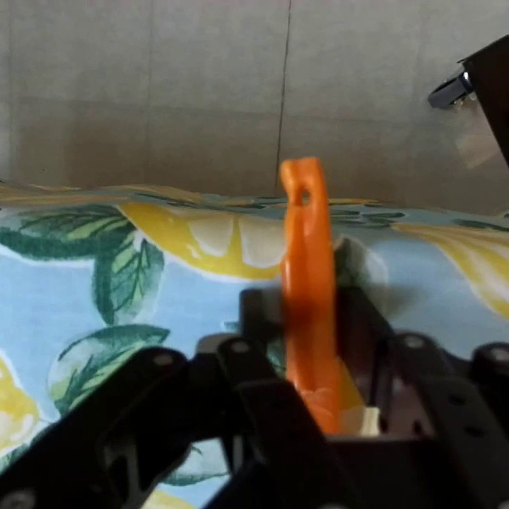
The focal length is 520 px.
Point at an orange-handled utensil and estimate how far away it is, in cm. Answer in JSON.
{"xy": [307, 266], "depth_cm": 16.6}
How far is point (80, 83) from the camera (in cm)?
87.8
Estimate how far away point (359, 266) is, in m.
0.177
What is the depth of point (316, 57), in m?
0.891
